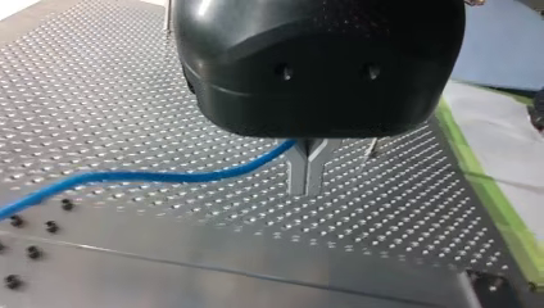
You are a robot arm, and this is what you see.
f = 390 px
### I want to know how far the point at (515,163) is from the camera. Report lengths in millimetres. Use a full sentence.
The distance from the camera to the point at (515,163) comes out to 686 mm.

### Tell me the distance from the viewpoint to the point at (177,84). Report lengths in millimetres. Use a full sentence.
The distance from the camera to the point at (177,84) is 624 mm.

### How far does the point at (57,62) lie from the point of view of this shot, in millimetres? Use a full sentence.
The distance from the camera to the point at (57,62) comes out to 591 mm.

